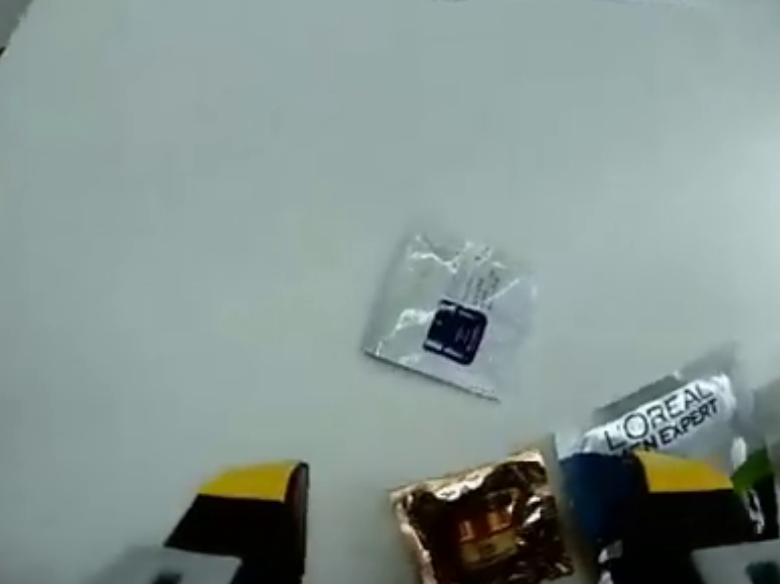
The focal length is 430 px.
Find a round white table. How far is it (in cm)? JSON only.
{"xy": [202, 148], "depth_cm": 19.3}
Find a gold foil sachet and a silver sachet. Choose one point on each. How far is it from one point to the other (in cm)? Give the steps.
Gold foil sachet: pixel (480, 534), depth ~ 14.7 cm
Silver sachet: pixel (446, 315), depth ~ 17.8 cm
Offset across the image ~ 8.9 cm
Depth offset = 17.8 - 14.7 = 3.1 cm
Total distance = sqrt(offset across the image**2 + depth offset**2) = sqrt(8.9**2 + 3.1**2) = 9.4 cm
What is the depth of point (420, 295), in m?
0.180
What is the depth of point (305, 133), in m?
0.202
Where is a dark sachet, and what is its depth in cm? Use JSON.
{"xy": [666, 425], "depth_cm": 17.0}
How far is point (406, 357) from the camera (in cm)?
16.9
